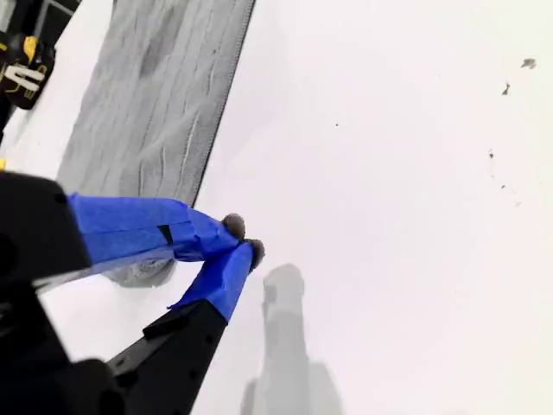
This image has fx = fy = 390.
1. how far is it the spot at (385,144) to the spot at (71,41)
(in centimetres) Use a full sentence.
The 3D distance between the spot at (385,144) and the spot at (71,41) comes to 48.1 centimeters.
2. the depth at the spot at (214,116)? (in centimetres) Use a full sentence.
As far as I can tell, the spot at (214,116) is 22.6 centimeters from the camera.
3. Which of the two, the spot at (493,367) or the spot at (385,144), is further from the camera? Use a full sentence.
Of the spot at (493,367) and the spot at (385,144), the camera is farther from the spot at (385,144).
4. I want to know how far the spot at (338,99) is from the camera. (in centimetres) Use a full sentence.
The distance between the lens and the spot at (338,99) is 16.7 centimeters.
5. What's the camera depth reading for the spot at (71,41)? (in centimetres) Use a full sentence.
The camera is separated from the spot at (71,41) by 48.1 centimeters.
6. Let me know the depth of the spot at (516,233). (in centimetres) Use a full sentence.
The spot at (516,233) has a depth from the camera of 10.9 centimeters.
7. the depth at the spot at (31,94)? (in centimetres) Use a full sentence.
From the lens, the spot at (31,94) is about 53.9 centimeters away.
